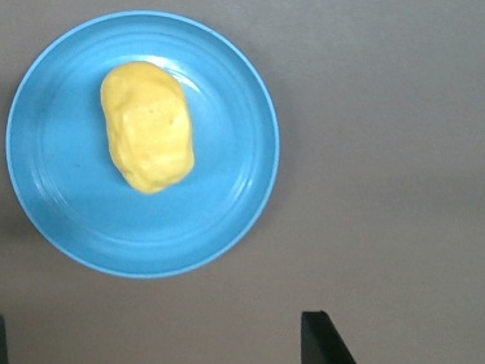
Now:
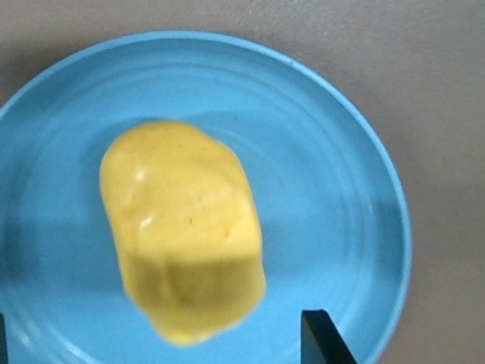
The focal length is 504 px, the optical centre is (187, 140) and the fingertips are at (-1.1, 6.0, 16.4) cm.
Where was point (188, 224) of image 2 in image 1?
[150, 113]
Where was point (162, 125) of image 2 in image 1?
[138, 62]
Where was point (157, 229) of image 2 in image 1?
[133, 116]
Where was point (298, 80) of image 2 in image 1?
[216, 43]
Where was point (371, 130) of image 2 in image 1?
[256, 72]
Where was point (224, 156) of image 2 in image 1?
[172, 80]
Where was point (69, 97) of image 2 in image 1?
[82, 49]
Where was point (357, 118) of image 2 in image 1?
[248, 65]
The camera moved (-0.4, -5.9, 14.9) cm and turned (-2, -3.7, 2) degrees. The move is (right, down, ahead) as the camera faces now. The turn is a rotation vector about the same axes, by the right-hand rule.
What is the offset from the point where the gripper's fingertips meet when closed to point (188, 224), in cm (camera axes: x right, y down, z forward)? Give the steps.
In image 1: (150, 113)
Lens distortion: small
Without the rotation = (150, 113) rotated by (2, 3.7, -2) degrees = (181, 96)
Parallax in y = 96 − 224 = -128 px
Pixels from centre = 96 − 140 = -44 px
Depth = (focal length × move down − pixels from centre × move ahead) / parallax = (504 × (-5.9) − (-44) × 14.9) / (-128) = (-2973.6 − (-655.6)) / (-128) = -2318 / (-128) = 18.1 cm
Right of the camera = (x − centre x) × depth / focal length = (188 − 187) × 18.1 / 504 = 0.0 cm
Down from the camera = (y − centre y) × depth / focal length = (224 − 140) × 18.1 / 504 = 3.0 cm
From the fingertips = (right, down, depth) − fingertips = (0.0, 3.0, 18.1) − (-1.1, 6.0, 16.4) = (1.1, -3.0, 1.7) cm
Between the fingers? no
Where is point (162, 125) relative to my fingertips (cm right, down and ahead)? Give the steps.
In image 1: (138, 62)
Lens distortion: small
Without the rotation = (138, 62) rotated by (2, 3.7, -2) degrees = (167, 45)
Parallax in y = 45 − 125 = -80 px
Pixels from centre = 45 − 140 = -95 px
Depth = (focal length × move down − pixels from centre × move ahead) / parallax = (504 × (-5.9) − (-95) × 14.9) / (-80) = (-2973.6 − (-1415.5)) / (-80) = -1558.1 / (-80) = 19.5 cm
Right of the camera = (x − centre x) × depth / focal length = (162 − 187) × 19.5 / 504 = -1.0 cm
Down from the camera = (y − centre y) × depth / focal length = (125 − 140) × 19.5 / 504 = -0.6 cm
From the fingertips = (right, down, depth) − fingertips = (-1.0, -0.6, 19.5) − (-1.1, 6.0, 16.4) = (0.1, -6.6, 3.1) cm
Between the fingers? no
